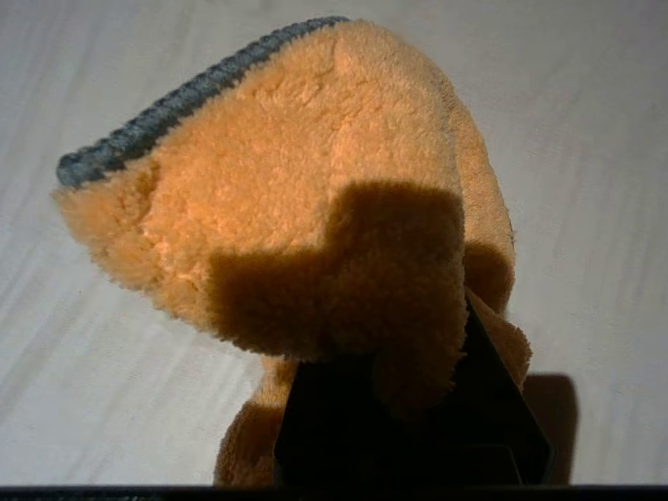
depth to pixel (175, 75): 19.2 centimeters
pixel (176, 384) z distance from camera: 17.4 centimeters
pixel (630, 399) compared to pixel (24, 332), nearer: pixel (630, 399)
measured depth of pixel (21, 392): 18.1 centimeters
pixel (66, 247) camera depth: 18.6 centimeters
